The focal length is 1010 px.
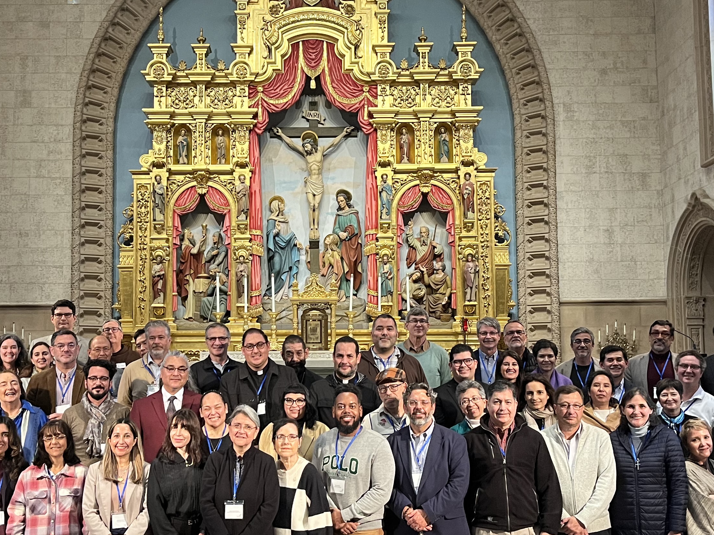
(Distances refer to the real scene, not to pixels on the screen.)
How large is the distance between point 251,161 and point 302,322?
2627mm

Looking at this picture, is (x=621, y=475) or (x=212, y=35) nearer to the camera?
(x=621, y=475)

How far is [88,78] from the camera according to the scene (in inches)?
601

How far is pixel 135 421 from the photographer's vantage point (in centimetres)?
648

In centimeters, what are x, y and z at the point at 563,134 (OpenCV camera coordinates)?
(310, -200, 1536)

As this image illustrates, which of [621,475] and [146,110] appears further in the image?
[146,110]

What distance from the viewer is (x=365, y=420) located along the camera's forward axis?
6.06m

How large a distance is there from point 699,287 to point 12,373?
1066cm

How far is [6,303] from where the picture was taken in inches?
582

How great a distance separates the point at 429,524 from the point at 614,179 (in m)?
10.4

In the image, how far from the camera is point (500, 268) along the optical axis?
14799mm

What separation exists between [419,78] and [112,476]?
1033cm

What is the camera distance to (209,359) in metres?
7.82

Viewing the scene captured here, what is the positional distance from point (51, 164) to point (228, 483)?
1048 cm

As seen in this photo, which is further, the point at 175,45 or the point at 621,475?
the point at 175,45

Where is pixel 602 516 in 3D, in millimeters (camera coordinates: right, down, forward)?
(1461, 1491, 6064)

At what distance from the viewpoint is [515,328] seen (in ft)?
27.9

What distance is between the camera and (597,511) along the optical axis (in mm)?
6048

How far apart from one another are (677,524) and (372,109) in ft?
32.6

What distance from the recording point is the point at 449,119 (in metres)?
15.1

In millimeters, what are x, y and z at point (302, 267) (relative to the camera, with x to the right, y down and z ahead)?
(-810, -4, 15023)
